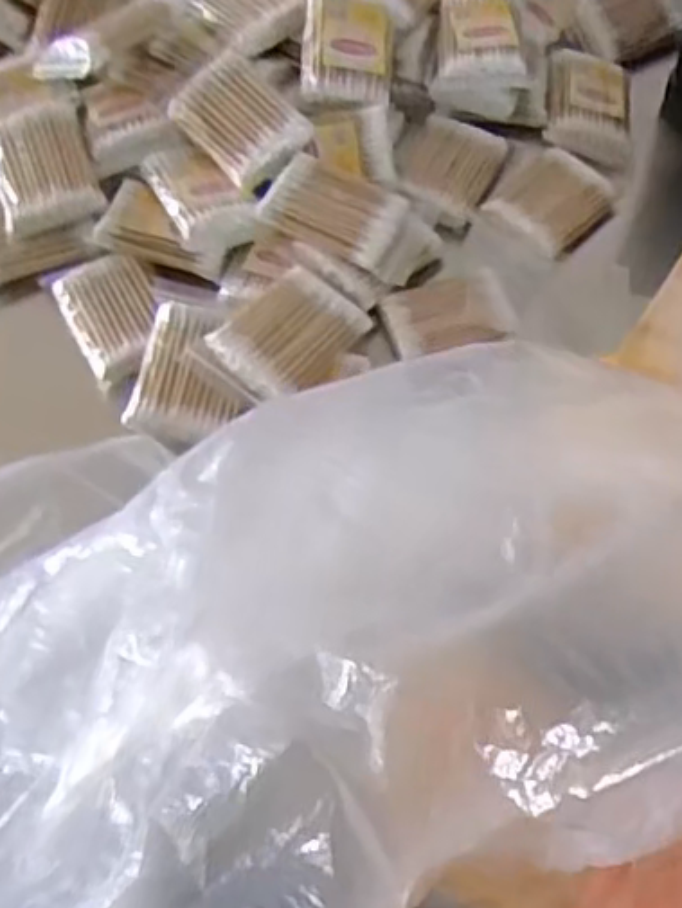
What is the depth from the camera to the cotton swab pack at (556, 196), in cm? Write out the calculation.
Edges: (508, 168), (593, 232)
Physical size across the view ≈ 6.7 cm
Size in pixels = √((593 - 508)² + (232 - 168)²) = 106 px
Focal length ≈ 1060 px
Distance = focal length · physical size / size in pixels = 1060 · 6.7 / 106 = 67.0 cm
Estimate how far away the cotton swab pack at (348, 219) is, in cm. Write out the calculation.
Edges: (267, 190), (437, 257)
Physical size across the view ≈ 10.7 cm
Size in pixels = √((437 - 267)² + (257 - 190)²) = 183 px
Distance = focal length · physical size / size in pixels = 1060 · 10.7 / 183 = 62.0 cm
